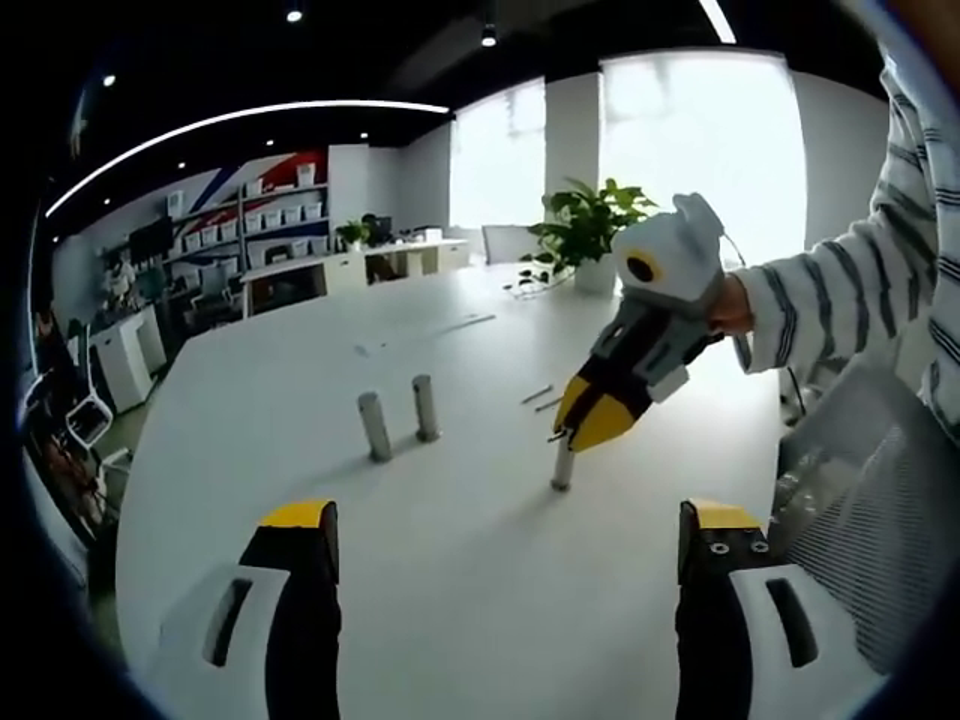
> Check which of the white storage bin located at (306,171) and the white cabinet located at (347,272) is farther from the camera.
white storage bin
